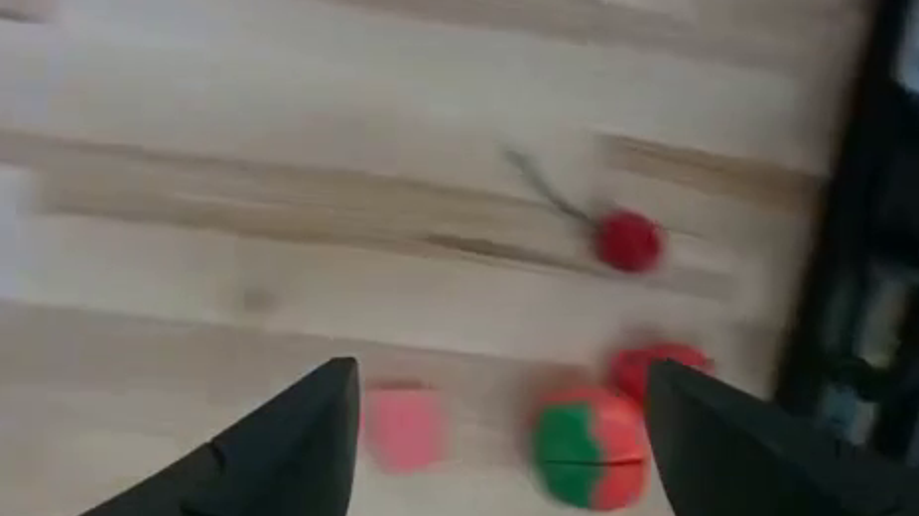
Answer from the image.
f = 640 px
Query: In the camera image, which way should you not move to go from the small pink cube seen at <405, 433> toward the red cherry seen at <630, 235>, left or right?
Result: left
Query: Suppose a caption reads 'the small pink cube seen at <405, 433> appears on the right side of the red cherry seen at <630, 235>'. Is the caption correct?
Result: no
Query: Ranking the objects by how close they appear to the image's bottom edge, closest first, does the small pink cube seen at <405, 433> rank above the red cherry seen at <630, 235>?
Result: yes
